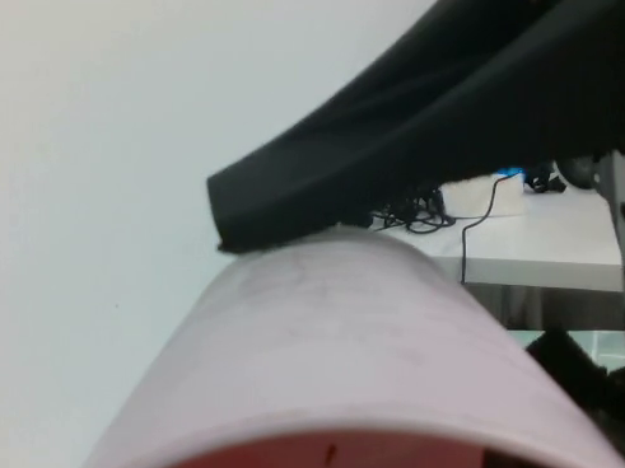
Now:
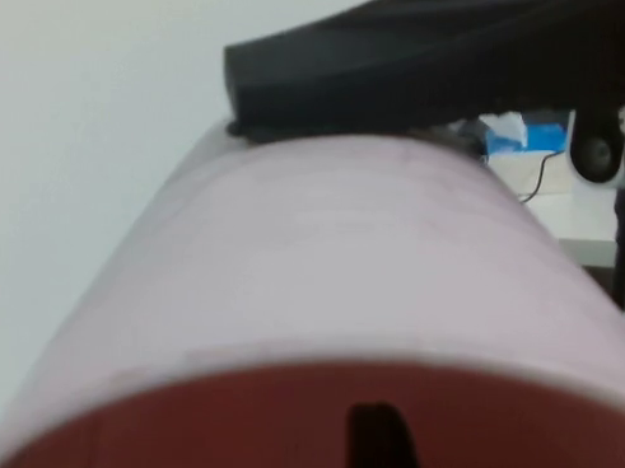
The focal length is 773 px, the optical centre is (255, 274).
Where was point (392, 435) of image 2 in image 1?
on the gripper
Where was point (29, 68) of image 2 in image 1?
out of view
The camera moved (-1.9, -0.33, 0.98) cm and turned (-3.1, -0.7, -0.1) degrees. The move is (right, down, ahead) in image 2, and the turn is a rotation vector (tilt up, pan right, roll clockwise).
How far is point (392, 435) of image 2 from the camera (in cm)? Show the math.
In image 1: it moves with the camera, so can't triangulate
Estimated depth ≈ 10.5 cm
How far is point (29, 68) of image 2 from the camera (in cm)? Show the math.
In image 1: out of view, so can't triangulate
Estimated depth ≈ 44.0 cm
